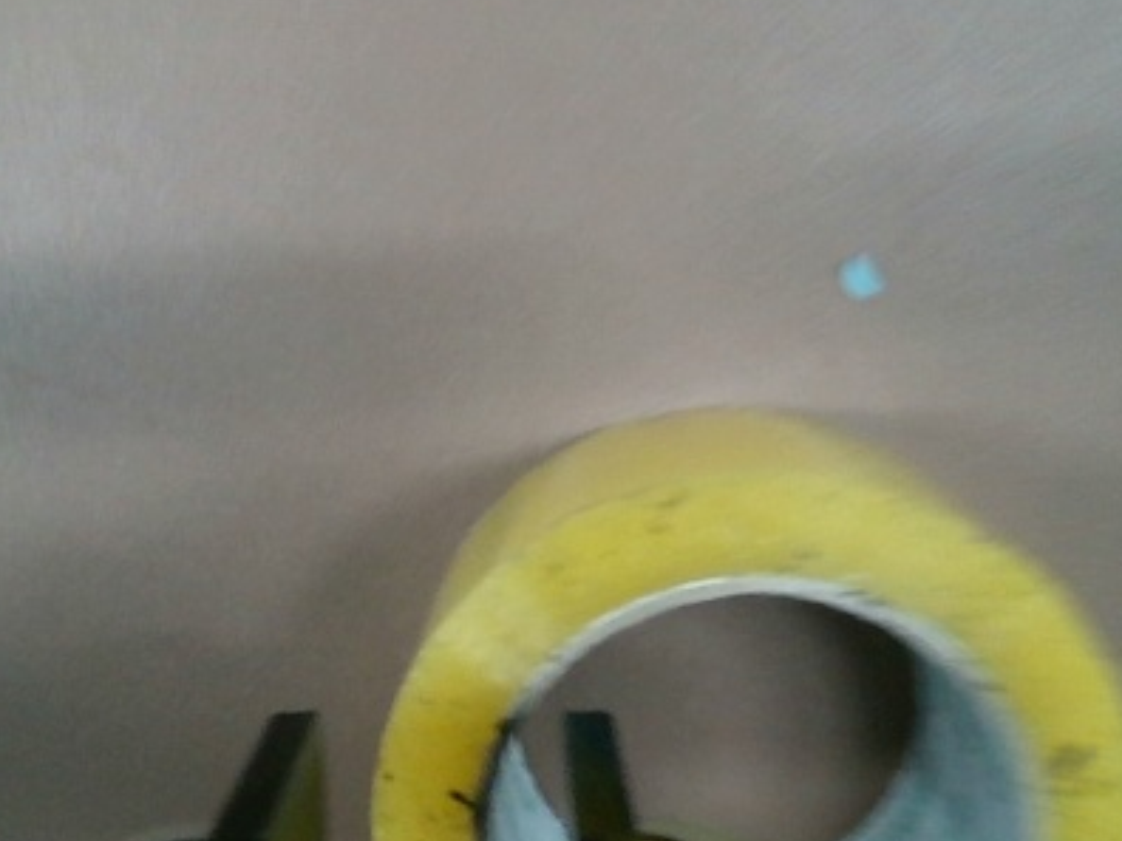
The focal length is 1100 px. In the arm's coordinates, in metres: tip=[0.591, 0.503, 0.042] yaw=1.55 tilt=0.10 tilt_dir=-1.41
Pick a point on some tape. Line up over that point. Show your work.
Tape: at (1021, 814)
Going straight down, the gripper lands at: (441, 765)
Gap right in the picture ≈ 0.082 m
Gap up in the picture ≈ -0.002 m
Picture right, in the arm's axes = (cos(yaw), sin(yaw)) = (cos(1.55), sin(1.55)) = (0.021, 1.000)
Picture up, in the arm's axes = (-sin(yaw), cos(yaw)) = (-1.000, 0.021)
Move = gap right × picture right + gap up × picture up = 0.082 × (0.021, 1.000) + (-0.002) × (-1.000, 0.021) = (0.004, 0.082) m
Goal = tip + move = (0.591, 0.503) + (0.004, 0.082) = (0.595, 0.585) m
Distance to move = √(0.004² + 0.082²) = 0.082 m
Lined up before the move (within 0.02 m)? 0.082 ≥ 0.02, so no
